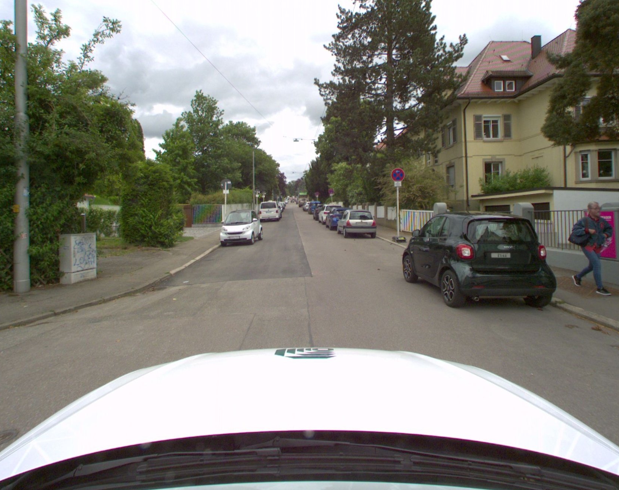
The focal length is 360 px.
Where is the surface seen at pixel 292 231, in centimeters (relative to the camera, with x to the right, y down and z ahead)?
(-105, -80, 2147)

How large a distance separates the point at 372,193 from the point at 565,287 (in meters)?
19.5

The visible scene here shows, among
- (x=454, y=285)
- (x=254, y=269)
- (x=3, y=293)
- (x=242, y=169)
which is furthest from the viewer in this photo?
(x=242, y=169)

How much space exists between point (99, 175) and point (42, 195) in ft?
4.90

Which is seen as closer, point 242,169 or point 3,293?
point 3,293

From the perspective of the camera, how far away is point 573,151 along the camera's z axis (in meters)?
21.7

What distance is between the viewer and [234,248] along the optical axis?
48.1ft

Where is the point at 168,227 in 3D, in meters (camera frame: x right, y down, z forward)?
(-5.80, -0.75, 14.57)

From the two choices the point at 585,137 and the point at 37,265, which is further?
the point at 585,137

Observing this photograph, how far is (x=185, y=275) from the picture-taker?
30.7 feet

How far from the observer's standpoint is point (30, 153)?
6956mm

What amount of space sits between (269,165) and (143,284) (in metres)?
46.4

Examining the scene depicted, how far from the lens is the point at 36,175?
728cm

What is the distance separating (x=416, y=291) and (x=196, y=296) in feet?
13.7

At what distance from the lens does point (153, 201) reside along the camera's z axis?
14.0m

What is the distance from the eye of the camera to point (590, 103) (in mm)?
9081

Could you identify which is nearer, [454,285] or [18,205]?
[454,285]

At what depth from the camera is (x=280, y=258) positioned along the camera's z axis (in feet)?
37.7

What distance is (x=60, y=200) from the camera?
781 centimetres

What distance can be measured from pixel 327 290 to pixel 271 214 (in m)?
27.9

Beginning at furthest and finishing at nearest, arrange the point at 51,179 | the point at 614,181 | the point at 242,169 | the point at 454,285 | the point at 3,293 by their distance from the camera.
the point at 242,169 → the point at 614,181 → the point at 51,179 → the point at 3,293 → the point at 454,285

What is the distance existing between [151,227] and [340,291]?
10077 millimetres

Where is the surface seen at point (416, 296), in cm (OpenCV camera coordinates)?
(190, 89, 663)
